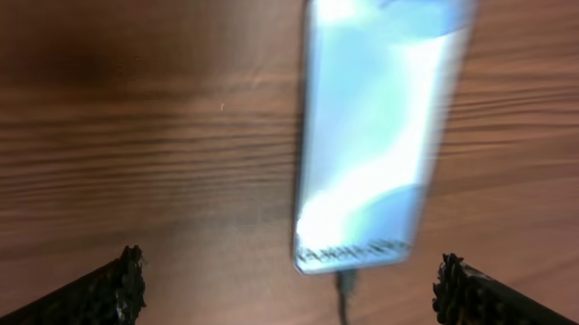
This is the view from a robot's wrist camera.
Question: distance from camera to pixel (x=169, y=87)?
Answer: ~137 mm

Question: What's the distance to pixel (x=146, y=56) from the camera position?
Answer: ~130 mm

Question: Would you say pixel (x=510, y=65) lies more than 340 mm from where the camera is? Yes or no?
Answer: no

